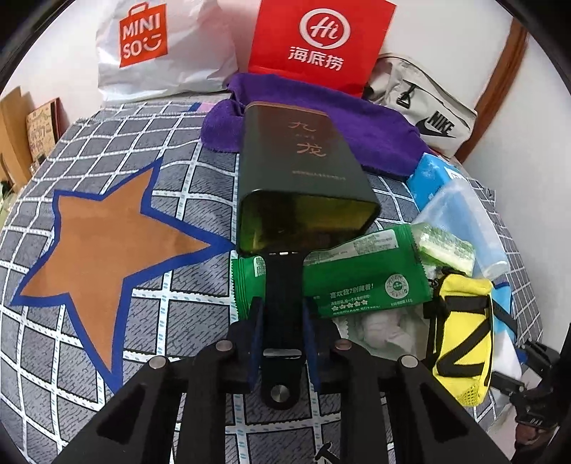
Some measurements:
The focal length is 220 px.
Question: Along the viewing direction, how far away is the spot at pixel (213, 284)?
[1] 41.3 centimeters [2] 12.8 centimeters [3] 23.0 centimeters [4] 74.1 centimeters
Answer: 2

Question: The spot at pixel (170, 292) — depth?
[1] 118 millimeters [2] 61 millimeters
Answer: 1

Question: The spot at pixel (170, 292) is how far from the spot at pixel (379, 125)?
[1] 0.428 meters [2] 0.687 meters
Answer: 1

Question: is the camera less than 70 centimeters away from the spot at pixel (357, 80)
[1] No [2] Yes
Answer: 2

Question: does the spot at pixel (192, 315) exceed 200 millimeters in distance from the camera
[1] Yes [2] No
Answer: 2

